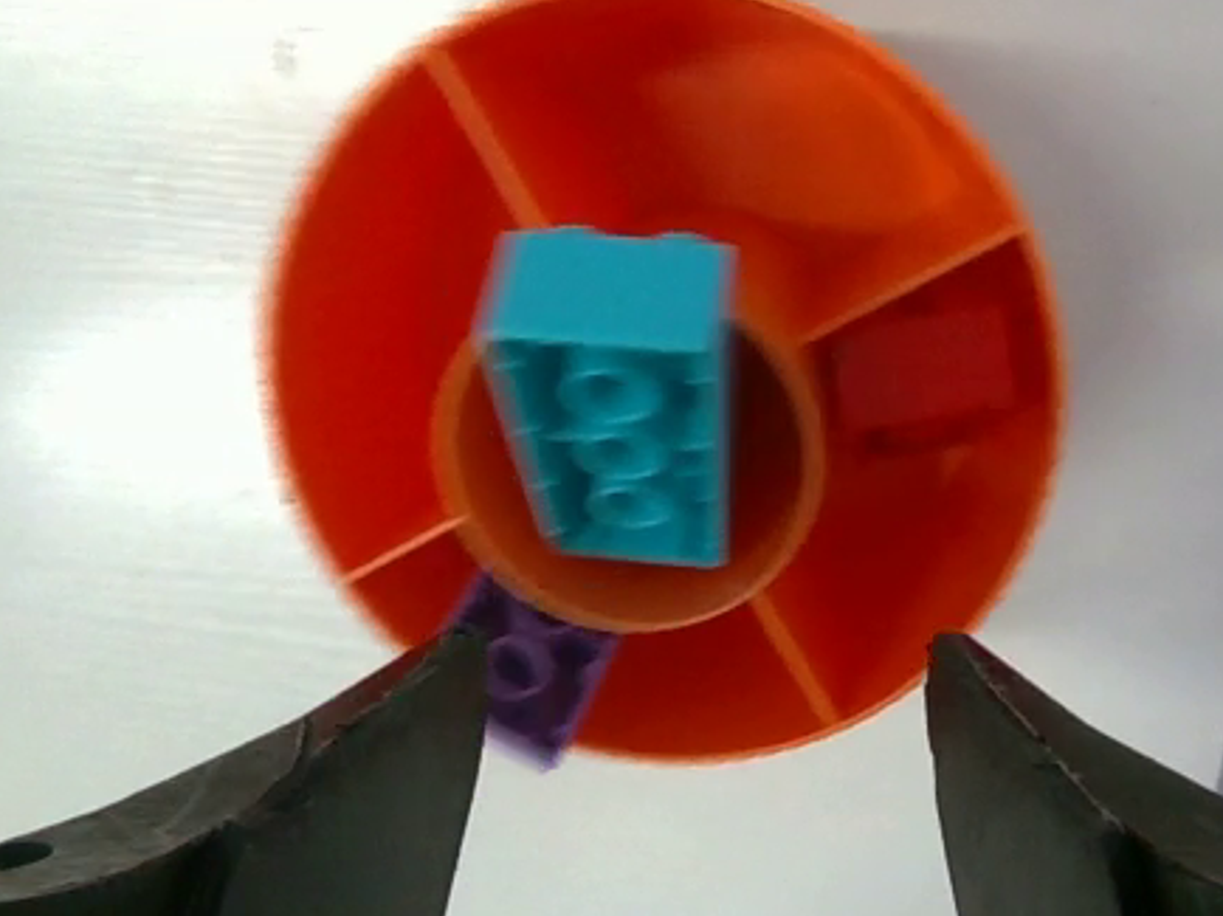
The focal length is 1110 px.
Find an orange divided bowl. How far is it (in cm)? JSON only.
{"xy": [626, 105], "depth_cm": 24.1}
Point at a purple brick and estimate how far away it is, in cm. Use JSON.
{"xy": [545, 663], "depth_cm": 21.6}
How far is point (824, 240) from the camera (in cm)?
25.2
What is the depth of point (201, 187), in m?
0.29
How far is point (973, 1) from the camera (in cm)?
25.8
